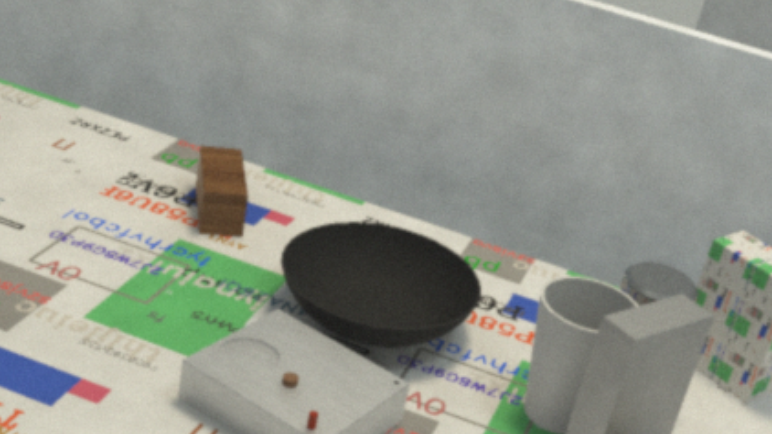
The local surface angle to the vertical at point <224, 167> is 90 degrees.
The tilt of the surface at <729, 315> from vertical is 0 degrees.
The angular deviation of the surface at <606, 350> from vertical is 0 degrees.
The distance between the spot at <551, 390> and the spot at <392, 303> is 8.3 inches.
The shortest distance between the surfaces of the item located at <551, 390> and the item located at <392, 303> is 2.7 inches.
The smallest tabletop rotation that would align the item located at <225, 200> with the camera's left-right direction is 81 degrees.
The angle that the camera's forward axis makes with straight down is 63 degrees.
